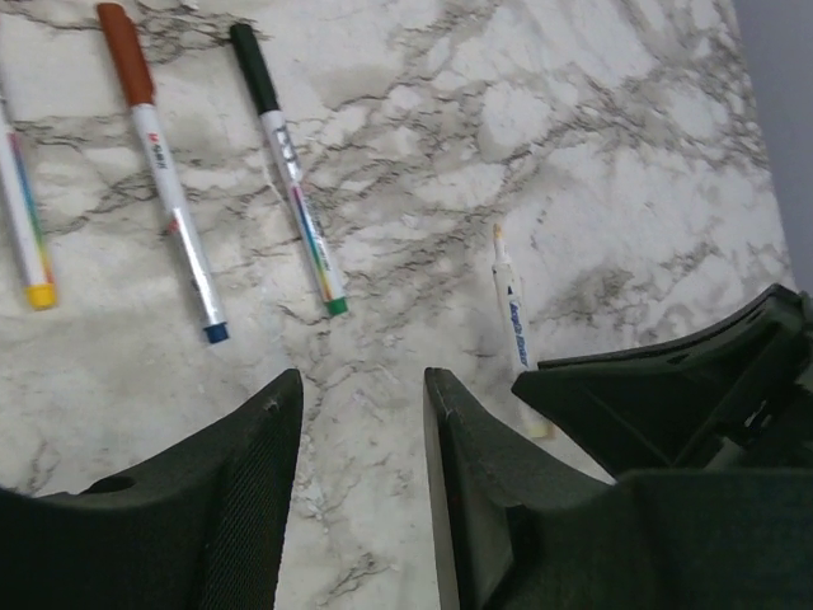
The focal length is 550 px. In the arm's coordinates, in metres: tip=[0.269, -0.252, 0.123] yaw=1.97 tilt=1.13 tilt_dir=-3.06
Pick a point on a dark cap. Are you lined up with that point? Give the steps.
Dark cap: pixel (254, 69)
Spot straight below the gripper: (229, 388)
Offset right in the picture ≈ 0.000 m
Offset up in the picture ≈ 0.145 m
Picture right, in the arm's axes = (cos(yaw), sin(yaw)) = (cos(1.97), sin(1.97)) = (-0.389, 0.921)
Picture up, in the arm's axes = (-sin(yaw), cos(yaw)) = (-0.921, -0.389)
Move = offset right * picture right + offset up * picture up = 0.000 * (-0.389, 0.921) + 0.145 * (-0.921, -0.389) = (-0.134, -0.056) m
New position = tip + move = (0.269, -0.252) + (-0.134, -0.056) = (0.135, -0.308) m
Distance to move = sqrt((-0.134)^2 + (-0.056)^2) = 0.145 m
Lined up (within 0.02 m)? 0.145 >= 0.02, so no
